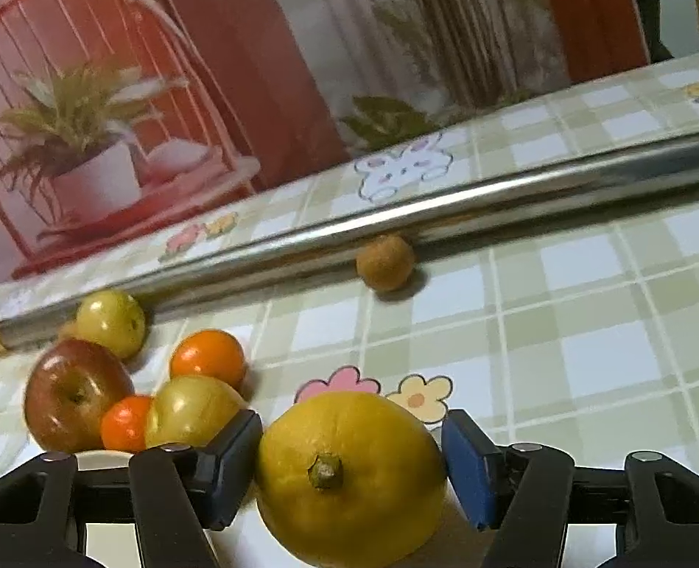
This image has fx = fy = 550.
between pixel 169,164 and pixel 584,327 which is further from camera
Pixel 169,164 lies farther out.

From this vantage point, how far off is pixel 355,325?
About 282mm from the camera.

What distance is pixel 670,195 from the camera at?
The depth is 252mm.

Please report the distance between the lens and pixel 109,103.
About 636mm from the camera.

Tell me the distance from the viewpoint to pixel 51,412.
The camera is 248mm from pixel 51,412.

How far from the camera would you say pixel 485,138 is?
Maybe 394mm.

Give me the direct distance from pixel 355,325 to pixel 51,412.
They're about 165mm apart.

